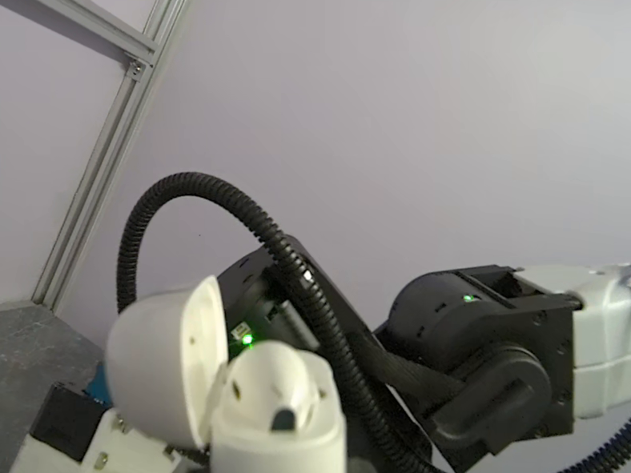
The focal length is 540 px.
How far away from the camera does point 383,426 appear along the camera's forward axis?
243 mm

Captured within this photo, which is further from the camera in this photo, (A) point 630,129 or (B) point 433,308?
(A) point 630,129

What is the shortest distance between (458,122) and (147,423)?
2.232ft

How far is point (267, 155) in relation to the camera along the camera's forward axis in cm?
76.0

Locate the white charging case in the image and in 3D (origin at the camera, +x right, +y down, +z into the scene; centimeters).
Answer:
(278, 450), at (-0.5, 2.6, 7.5)

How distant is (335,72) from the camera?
739 millimetres

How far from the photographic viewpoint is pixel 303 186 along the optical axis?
0.752 metres

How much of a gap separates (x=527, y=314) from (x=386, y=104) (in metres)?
0.521

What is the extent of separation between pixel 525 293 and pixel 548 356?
2.9 centimetres

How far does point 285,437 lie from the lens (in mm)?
76

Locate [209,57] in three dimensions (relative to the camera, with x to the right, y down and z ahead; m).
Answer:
(-0.160, -0.251, 0.773)

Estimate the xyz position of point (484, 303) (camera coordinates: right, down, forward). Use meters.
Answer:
(0.074, 0.027, 0.253)

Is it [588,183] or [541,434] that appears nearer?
[541,434]

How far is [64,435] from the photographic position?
25.0cm

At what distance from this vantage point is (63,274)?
0.807 metres

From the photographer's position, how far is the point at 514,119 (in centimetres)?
69.7

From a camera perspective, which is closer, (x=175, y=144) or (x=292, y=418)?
(x=292, y=418)

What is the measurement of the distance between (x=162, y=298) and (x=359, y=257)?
25.85 inches
